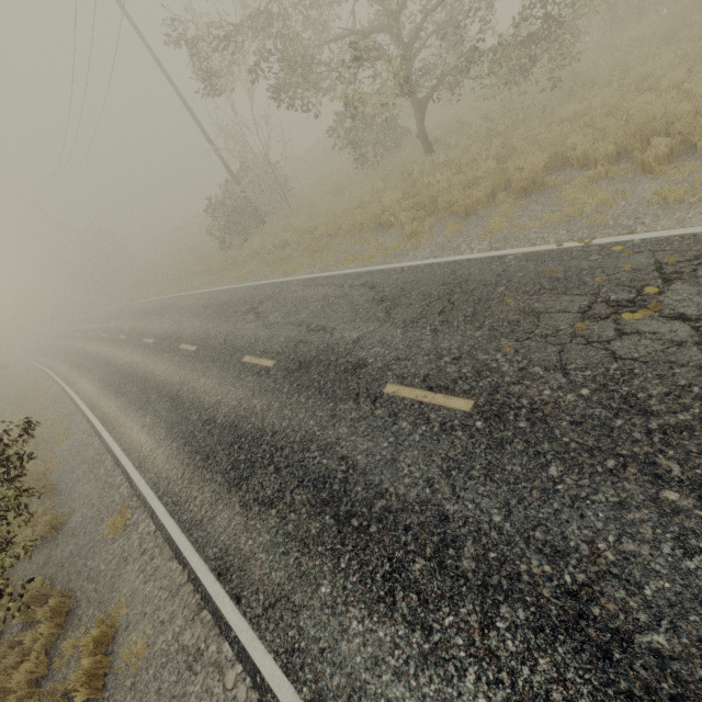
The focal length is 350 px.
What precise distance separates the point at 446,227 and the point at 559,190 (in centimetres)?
253

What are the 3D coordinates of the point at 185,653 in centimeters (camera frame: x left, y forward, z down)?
(214, 455, 392)

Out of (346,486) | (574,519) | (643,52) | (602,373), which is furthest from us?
(643,52)

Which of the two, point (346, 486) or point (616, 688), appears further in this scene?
point (346, 486)

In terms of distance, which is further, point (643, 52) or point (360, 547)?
point (643, 52)

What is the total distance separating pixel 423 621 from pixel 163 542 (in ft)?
16.5

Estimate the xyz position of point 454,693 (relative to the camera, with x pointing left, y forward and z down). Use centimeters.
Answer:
(-84, 284, 278)

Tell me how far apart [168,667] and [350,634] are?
285 centimetres

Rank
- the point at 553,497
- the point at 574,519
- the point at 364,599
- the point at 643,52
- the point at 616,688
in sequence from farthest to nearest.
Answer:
the point at 643,52, the point at 364,599, the point at 553,497, the point at 574,519, the point at 616,688

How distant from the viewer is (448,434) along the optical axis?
448 cm

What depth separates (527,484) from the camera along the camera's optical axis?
360 cm

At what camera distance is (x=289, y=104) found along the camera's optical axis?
11992 mm

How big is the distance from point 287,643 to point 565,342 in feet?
15.9

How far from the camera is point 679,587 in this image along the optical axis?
2582 millimetres

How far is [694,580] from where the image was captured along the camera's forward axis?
2.57 m

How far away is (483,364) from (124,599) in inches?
271

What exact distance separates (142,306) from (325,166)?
1570cm

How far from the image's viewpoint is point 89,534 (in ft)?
25.3

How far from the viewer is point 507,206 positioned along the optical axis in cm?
804

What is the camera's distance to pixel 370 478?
4.64m

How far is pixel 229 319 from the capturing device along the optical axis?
479 inches

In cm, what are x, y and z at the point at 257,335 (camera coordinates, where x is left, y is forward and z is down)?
(266, 995, -45)

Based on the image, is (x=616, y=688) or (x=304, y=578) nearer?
(x=616, y=688)
